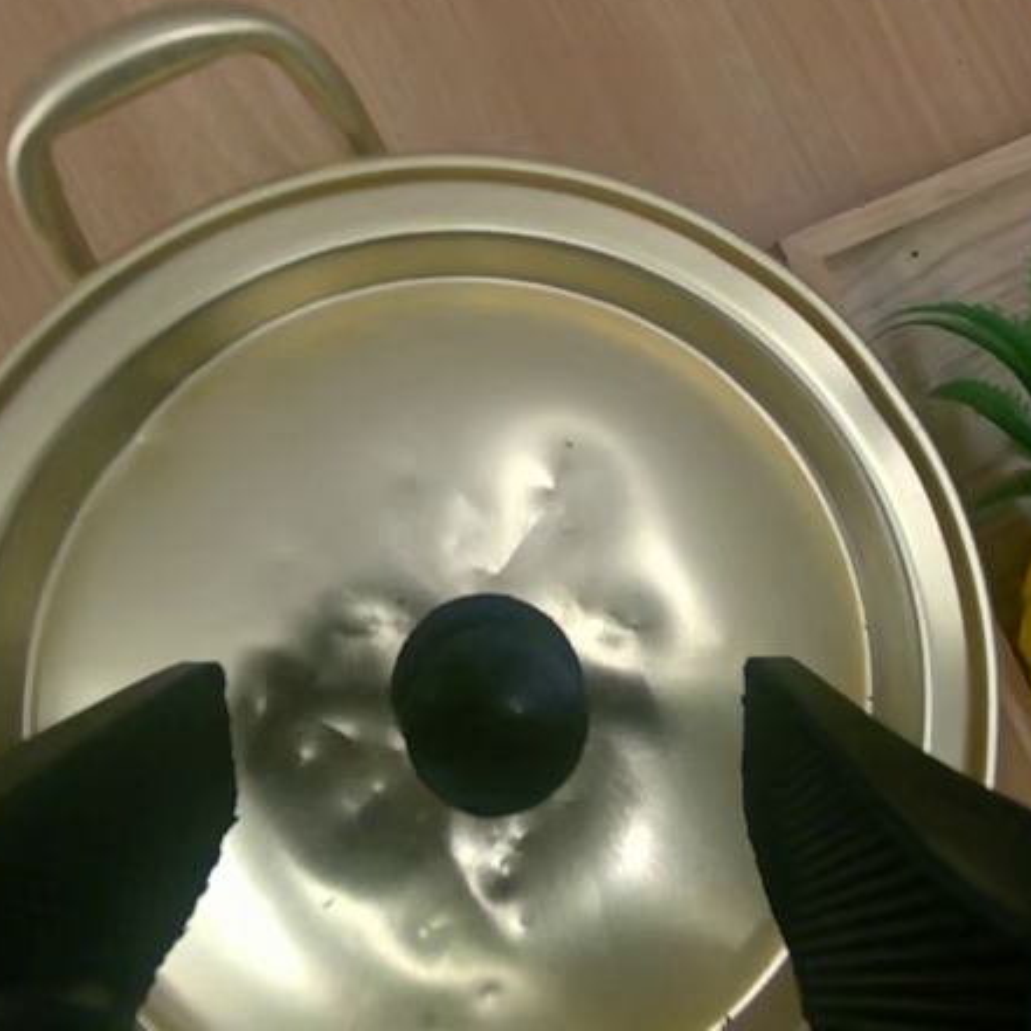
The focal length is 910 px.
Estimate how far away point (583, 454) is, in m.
0.15
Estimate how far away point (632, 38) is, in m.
0.23
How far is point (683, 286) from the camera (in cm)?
15.1
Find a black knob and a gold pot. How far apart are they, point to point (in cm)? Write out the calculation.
Black knob: at (485, 686), depth ≈ 12.2 cm
Gold pot: at (382, 389), depth ≈ 14.4 cm
Gap in the image plane ≈ 4.6 cm
Depth gap = 14.4 − 12.2 = 2.2 cm
Total distance = √(gap in the image plane² + depth gap²) = √(4.6² + 2.2²) = 5.1 cm
